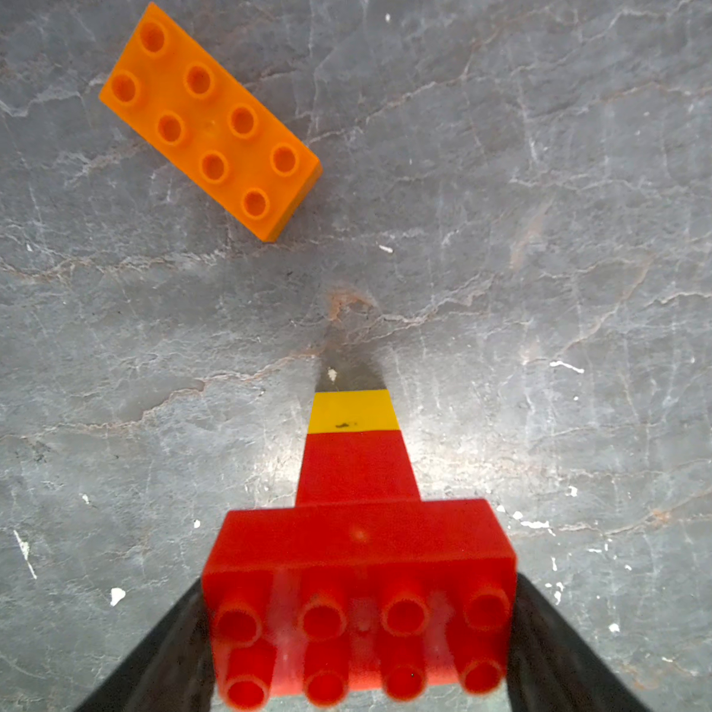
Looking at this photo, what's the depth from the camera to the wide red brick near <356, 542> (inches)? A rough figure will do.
3in

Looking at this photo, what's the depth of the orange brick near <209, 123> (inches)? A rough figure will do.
5in

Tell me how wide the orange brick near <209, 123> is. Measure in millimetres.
32mm

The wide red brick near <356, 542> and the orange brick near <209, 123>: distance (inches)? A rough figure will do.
5in

